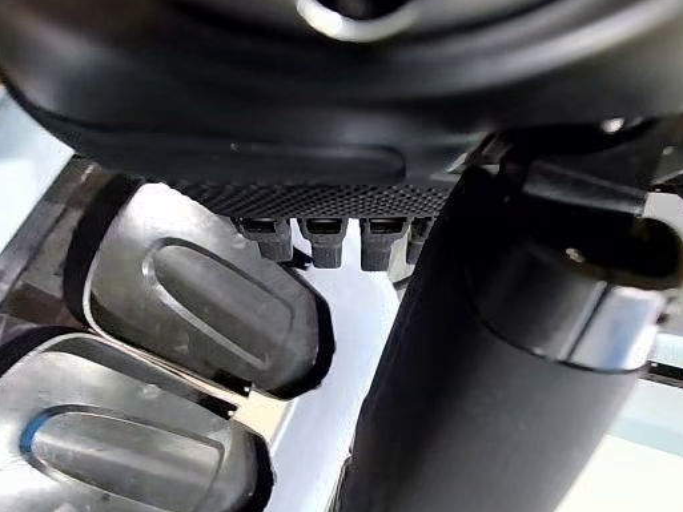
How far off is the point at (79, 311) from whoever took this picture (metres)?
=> 0.285 metres.
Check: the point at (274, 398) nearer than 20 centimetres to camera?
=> No
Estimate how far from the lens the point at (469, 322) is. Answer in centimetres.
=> 6.4 centimetres from the camera.
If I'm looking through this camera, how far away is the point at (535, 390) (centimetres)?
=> Roughly 6.2 centimetres.
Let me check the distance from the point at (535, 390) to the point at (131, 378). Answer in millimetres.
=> About 324 millimetres apart.
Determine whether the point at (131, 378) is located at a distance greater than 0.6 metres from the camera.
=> No
